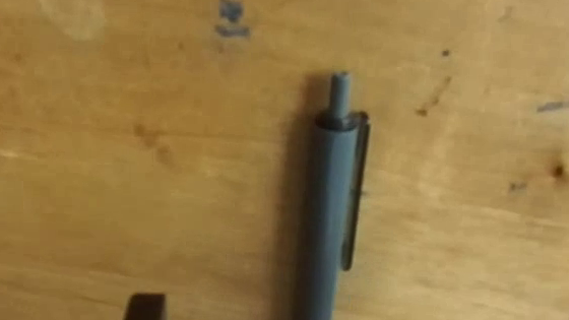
Where along the depth axis is the spot at 544,110, counting from the camera? In centimetres, please. Roughly is fine. Answer in JSON.

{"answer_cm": 19}

Tell me the distance from the viewpoint to the slim grey pen at 323,279. In centimetres, please. Roughly is fine. Answer in JSON.

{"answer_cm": 20}

So how far away from us is the spot at 559,98 in this picture? In centimetres, please. Roughly is fine. Answer in JSON.

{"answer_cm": 19}

What depth does the camera see the spot at 444,82 at? In centimetres, please. Roughly is fine. Answer in JSON.

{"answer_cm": 18}

Let me check the distance from the slim grey pen at 323,279 to the spot at 559,98. In centimetres, please. Roughly is fine. Answer in JSON.

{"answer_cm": 7}

Is the spot at 281,252 in excess of 40 cm from the lens? Answer in JSON.

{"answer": false}

Say the depth of the spot at 513,71. In centimetres, please. Roughly is fine. Answer in JSON.

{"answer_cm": 19}

the camera and the spot at 95,190 more than 30 cm apart? Answer in JSON.

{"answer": false}

